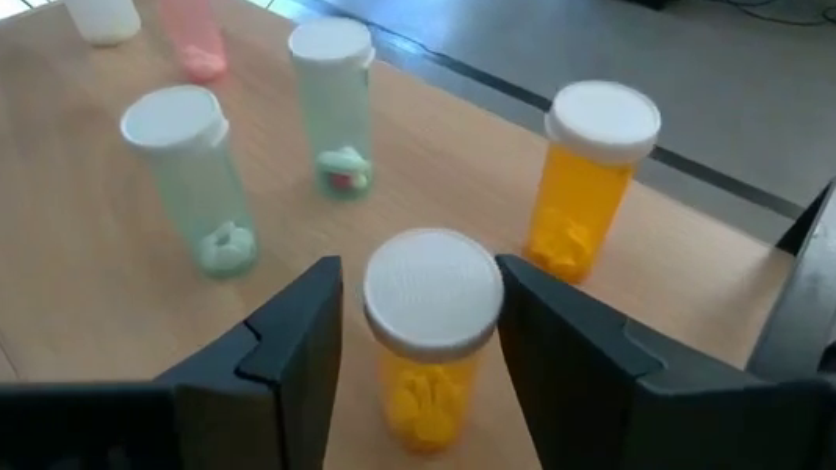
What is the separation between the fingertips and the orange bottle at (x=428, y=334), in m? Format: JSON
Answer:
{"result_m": 0.024}
